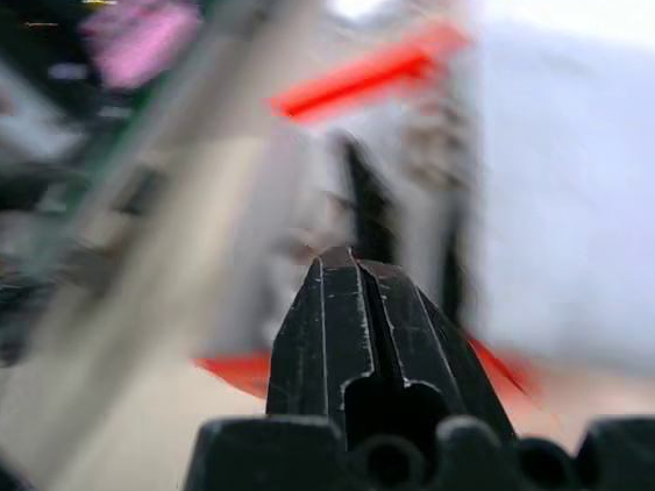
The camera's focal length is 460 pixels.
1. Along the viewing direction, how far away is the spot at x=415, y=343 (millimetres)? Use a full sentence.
The camera sees the spot at x=415, y=343 at a depth of 65 millimetres.
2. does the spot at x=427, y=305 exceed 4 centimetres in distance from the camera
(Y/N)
Y
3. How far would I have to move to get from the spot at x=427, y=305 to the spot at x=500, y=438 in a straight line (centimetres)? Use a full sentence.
The spot at x=427, y=305 and the spot at x=500, y=438 are 2.2 centimetres apart.
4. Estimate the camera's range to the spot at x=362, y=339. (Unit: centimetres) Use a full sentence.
Along the camera's viewing axis, the spot at x=362, y=339 is 6.4 centimetres out.
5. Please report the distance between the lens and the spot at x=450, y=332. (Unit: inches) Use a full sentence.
Looking through the camera, the spot at x=450, y=332 is about 2.7 inches away.
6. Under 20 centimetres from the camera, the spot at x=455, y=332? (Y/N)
Y
